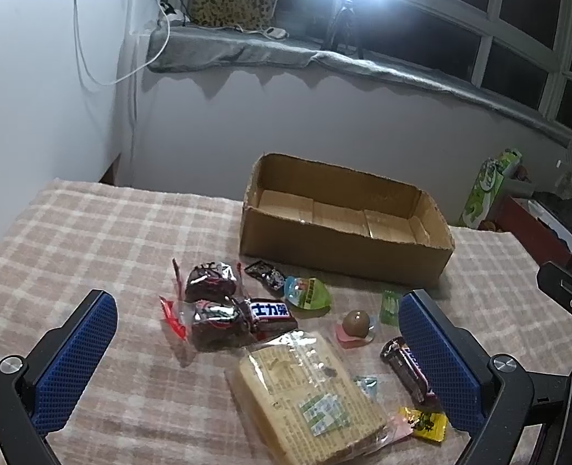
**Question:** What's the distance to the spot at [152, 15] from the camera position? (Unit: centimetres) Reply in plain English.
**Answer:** It's roughly 78.6 cm from the lens.

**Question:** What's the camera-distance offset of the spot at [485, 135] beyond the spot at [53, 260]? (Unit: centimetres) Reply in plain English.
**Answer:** Depth difference is 61.4 cm.

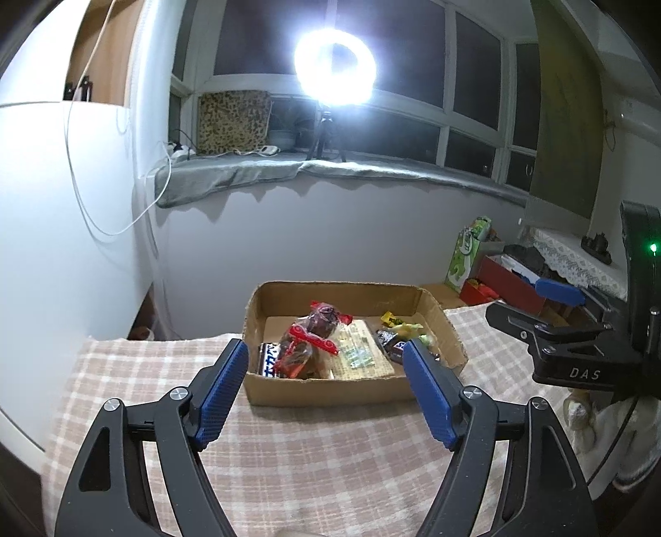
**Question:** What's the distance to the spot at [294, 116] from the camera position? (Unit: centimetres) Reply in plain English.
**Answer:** It's roughly 111.2 cm from the lens.

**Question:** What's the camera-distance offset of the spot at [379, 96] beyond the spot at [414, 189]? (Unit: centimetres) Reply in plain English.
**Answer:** Depth difference is 45.6 cm.

